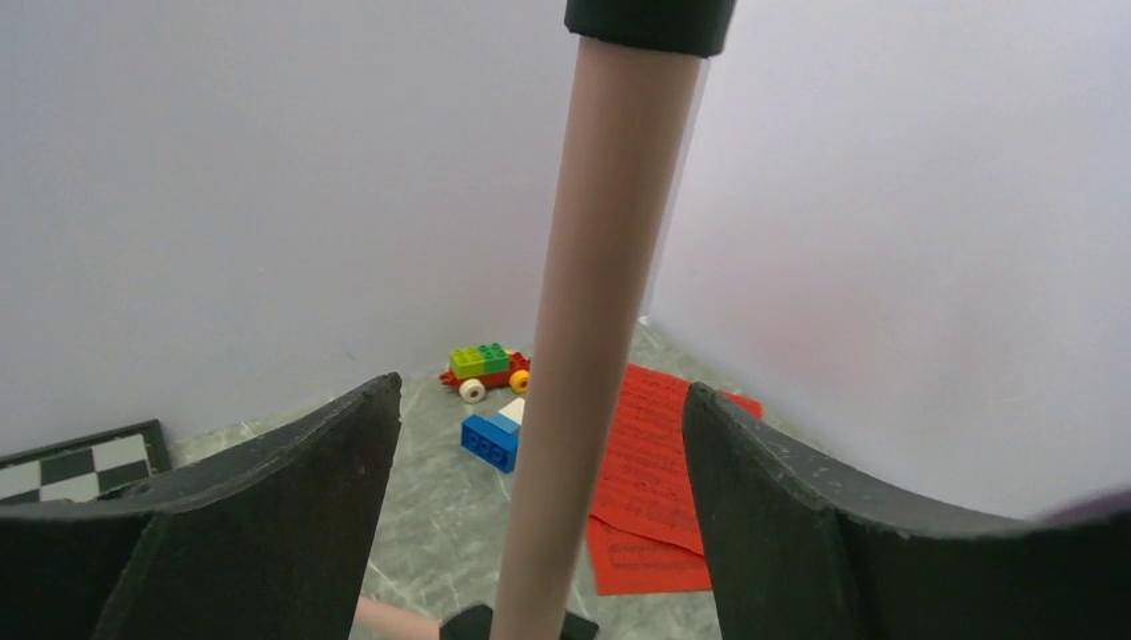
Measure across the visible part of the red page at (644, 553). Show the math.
True size ≈ 9.3 cm
Edges: (592, 556), (689, 552)
Size in pixels = √((689 − 592)² + (556 − 552)²) = 97 px
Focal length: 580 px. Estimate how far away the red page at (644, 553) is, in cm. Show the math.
Distance from the camera = focal length × true size ÷ size in pixels = 580 × 9.3 ÷ 97 = 55.6 cm
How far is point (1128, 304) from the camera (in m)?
0.498
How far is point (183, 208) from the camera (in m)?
0.485
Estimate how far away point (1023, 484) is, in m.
0.583
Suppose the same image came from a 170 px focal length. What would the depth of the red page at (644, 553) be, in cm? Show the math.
Distance from the camera = focal length × true size ÷ size in pixels = 170 × 9.3 ÷ 97 = 16.3 cm
